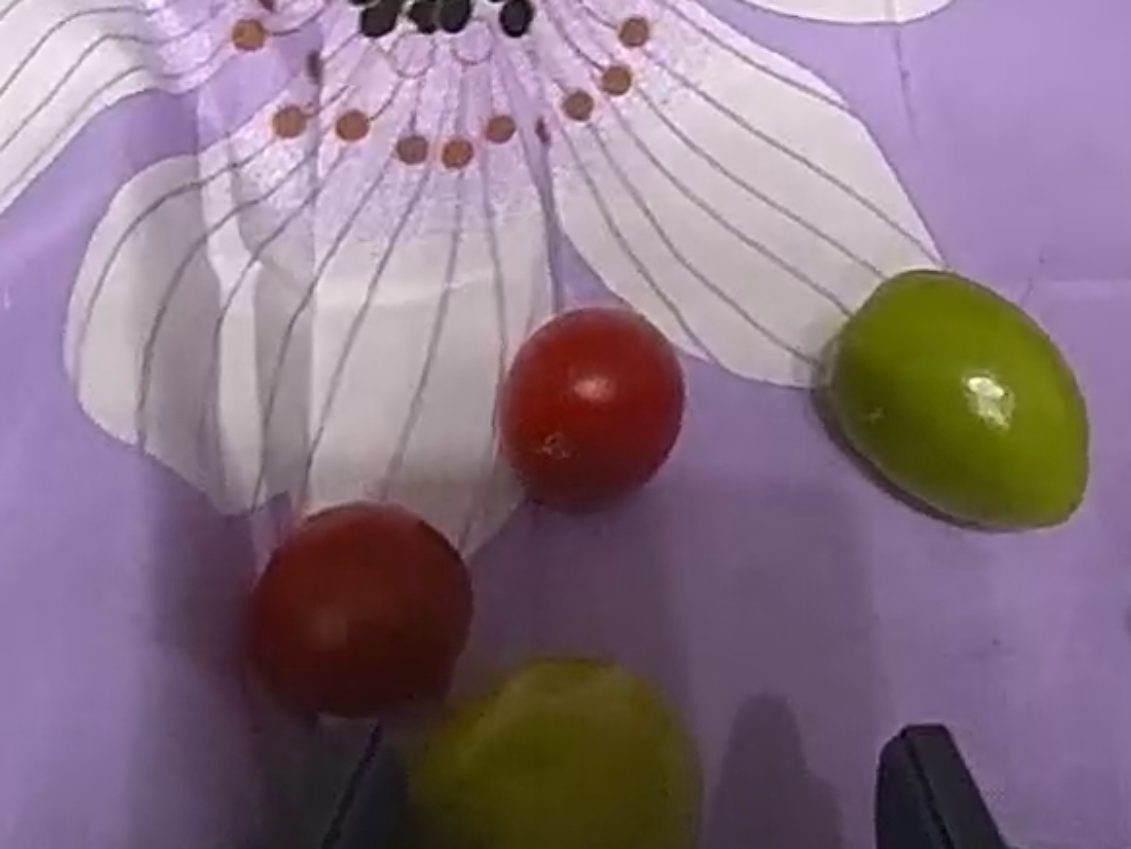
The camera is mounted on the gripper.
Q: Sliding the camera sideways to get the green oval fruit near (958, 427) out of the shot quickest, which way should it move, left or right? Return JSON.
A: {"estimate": "left"}
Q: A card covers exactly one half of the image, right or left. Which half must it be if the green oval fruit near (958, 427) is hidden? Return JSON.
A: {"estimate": "right"}
